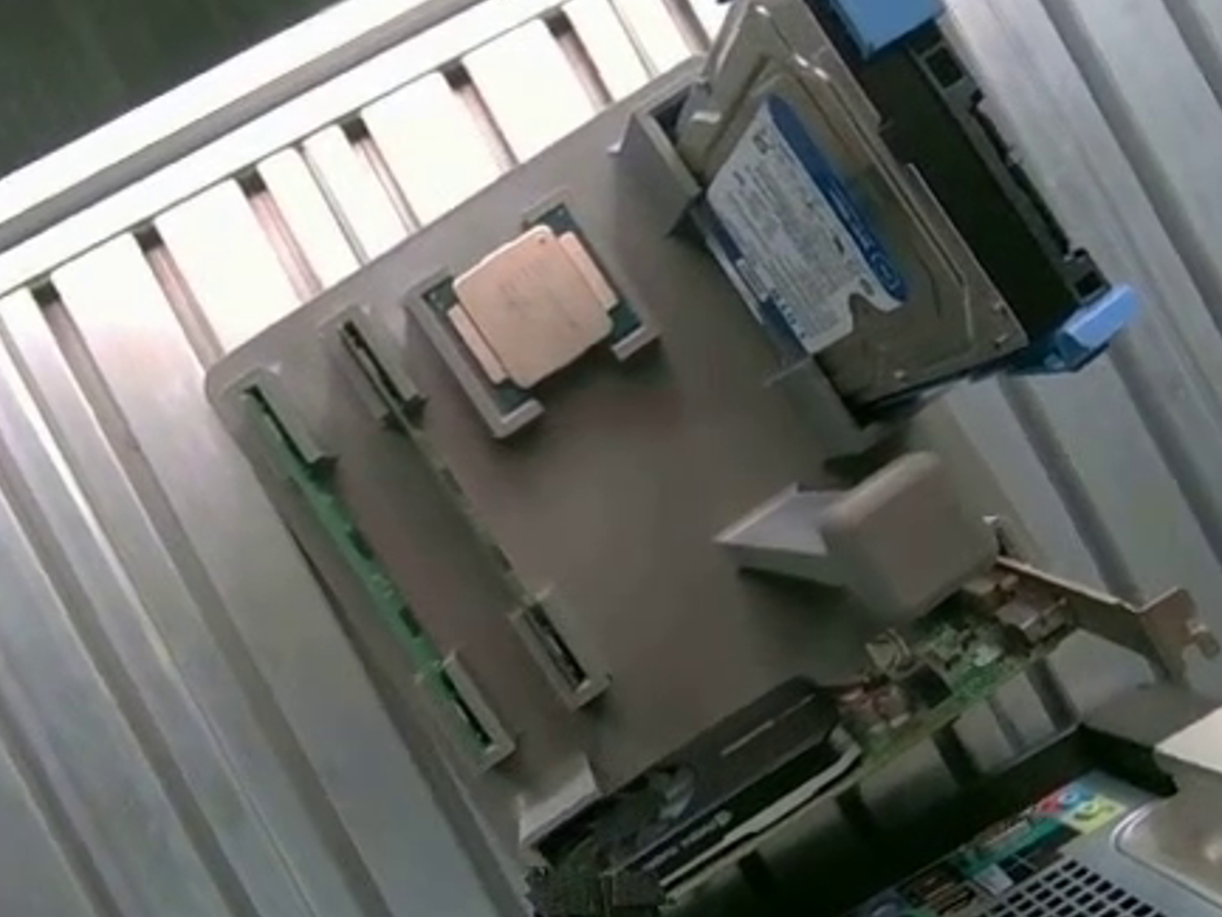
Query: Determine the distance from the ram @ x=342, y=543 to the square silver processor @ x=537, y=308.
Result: Straight line: 0.098 m.
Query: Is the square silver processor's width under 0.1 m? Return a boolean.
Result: true
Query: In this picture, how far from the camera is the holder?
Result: It's roughly 0.374 m from the lens.
